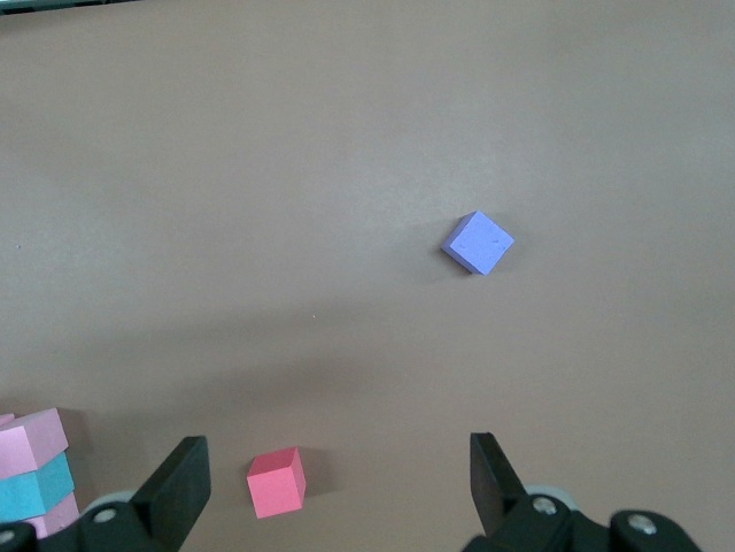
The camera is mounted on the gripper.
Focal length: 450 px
Can you tell how far pixel <278, 168> is from the camera?
(1) 14.4 cm
(2) 60.6 cm
(3) 29.5 cm
2
What is the distance between the camera and pixel <439, 358>?
(1) 16.4 cm
(2) 32.1 cm
(3) 8.4 cm
(4) 62.7 cm
4
Given pixel <428, 519> and pixel <536, 497>, return the one farther from the camera.
(1) pixel <536, 497>
(2) pixel <428, 519>
2
Estimate how far from the lens pixel <493, 73> is.
(1) 60.3 cm
(2) 87.5 cm
1
What's the depth to pixel <458, 442>?
(1) 129.0 cm
(2) 90.5 cm
(3) 63.5 cm
(4) 183.9 cm
3
Looking at this photo, what's the depth of pixel <440, 466>?
(1) 21.6 cm
(2) 44.4 cm
(3) 31.0 cm
(4) 63.7 cm
4
